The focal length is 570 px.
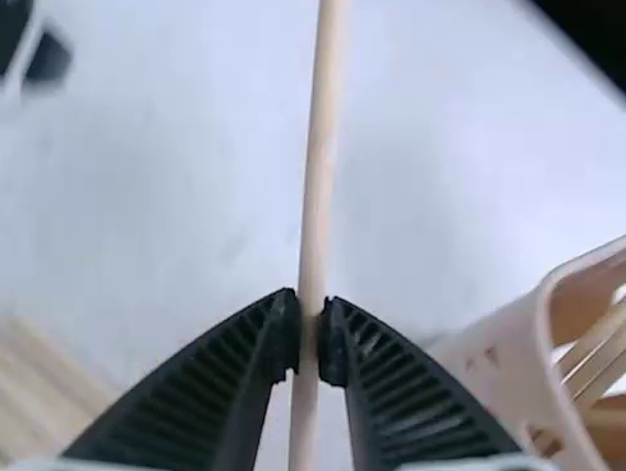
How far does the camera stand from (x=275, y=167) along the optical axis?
0.321m

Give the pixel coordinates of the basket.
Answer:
(509, 357)

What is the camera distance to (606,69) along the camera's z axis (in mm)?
632

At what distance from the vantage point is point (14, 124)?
0.297 m

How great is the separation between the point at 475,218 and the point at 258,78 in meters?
0.152

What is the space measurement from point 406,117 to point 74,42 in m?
0.193

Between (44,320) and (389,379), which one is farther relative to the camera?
(44,320)

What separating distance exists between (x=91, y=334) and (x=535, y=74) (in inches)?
12.34

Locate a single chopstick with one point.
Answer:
[327, 97]

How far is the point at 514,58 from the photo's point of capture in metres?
0.380

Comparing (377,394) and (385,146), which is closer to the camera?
(377,394)

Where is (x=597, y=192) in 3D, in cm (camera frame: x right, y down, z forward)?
(18.1, -2.7, 36.1)

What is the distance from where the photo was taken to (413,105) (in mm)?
352

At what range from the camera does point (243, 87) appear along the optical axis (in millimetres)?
332

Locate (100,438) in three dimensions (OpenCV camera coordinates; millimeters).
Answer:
(-31, 30, 87)

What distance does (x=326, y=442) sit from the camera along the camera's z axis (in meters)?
0.281

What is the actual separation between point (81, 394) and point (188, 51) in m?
0.191

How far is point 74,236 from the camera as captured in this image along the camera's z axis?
28.8cm
